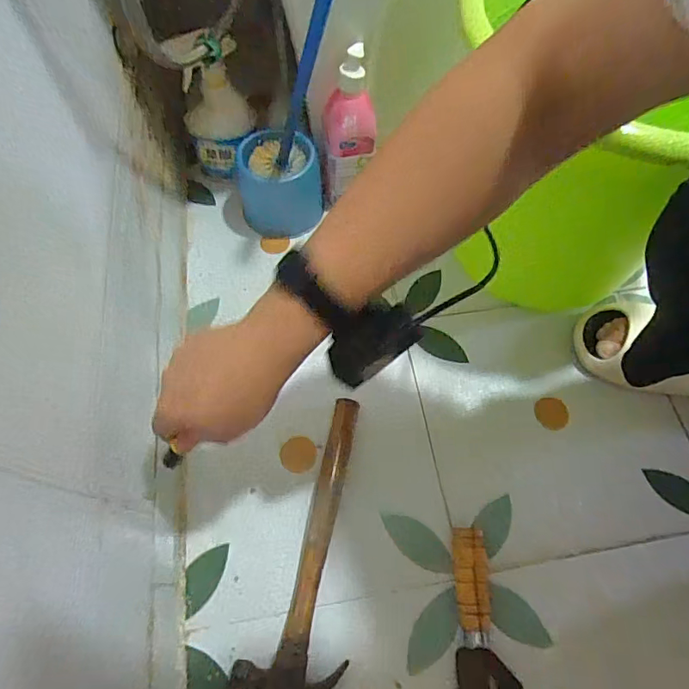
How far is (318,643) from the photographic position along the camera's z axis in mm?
458

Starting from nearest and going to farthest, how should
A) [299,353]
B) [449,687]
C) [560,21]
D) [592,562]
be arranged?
[560,21] → [299,353] → [449,687] → [592,562]

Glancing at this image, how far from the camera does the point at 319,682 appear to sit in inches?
17.36

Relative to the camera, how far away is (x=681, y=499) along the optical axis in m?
0.517

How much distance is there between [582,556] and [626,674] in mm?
103

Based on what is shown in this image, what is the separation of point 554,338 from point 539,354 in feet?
0.095

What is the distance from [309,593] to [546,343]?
41.5 cm

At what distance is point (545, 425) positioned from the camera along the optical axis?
0.557 m

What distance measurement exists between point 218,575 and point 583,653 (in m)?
0.361

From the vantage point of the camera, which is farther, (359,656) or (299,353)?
(359,656)

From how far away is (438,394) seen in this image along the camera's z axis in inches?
22.68

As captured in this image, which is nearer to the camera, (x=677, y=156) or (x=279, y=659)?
(x=677, y=156)

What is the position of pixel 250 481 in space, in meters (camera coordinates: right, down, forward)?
(-0.101, 0.148, 0.526)

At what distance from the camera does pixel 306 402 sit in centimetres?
55.7

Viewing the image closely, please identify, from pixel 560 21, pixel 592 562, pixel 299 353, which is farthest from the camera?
pixel 592 562

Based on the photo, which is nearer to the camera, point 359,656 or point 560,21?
point 560,21

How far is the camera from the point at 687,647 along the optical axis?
458 millimetres

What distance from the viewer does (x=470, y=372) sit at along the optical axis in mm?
585

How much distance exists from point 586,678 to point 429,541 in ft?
0.594

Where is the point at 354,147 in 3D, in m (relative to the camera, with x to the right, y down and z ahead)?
(0.014, -0.255, 0.611)

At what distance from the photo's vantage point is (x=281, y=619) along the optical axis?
0.468 metres

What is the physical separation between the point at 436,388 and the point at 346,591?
0.792 ft

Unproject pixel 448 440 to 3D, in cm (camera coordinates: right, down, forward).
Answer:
(12.2, 11.2, 55.8)
